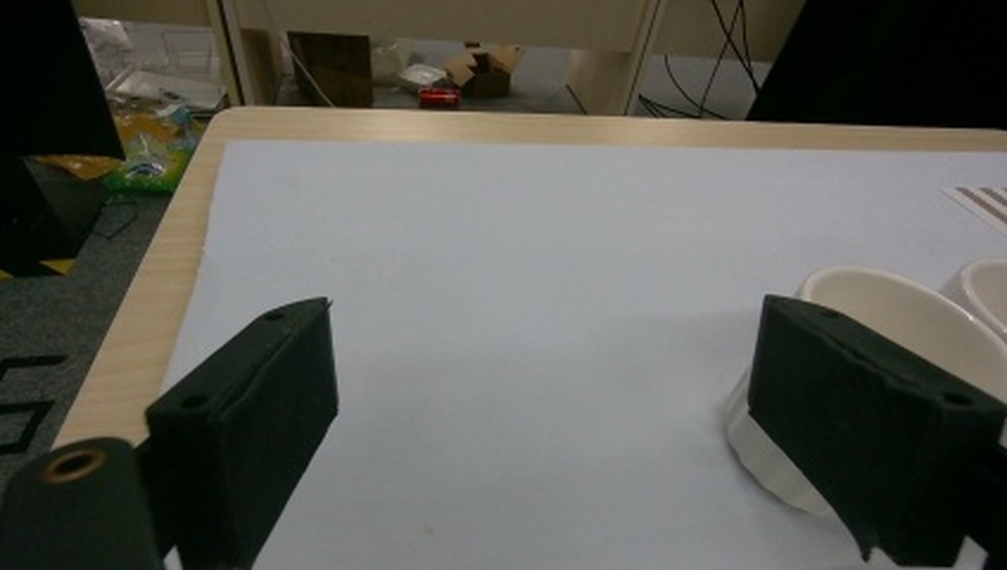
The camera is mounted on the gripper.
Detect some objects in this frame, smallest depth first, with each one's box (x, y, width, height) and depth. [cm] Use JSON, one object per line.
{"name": "white cup", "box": [724, 266, 283, 249], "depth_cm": 17.8}
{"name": "white cup", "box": [940, 259, 67, 83], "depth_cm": 19.2}
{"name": "white paper sheet", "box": [169, 140, 838, 430], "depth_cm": 22.8}
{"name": "red can", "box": [418, 88, 43, 19], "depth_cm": 190.9}
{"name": "cardboard box", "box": [444, 43, 81, 54], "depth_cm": 201.5}

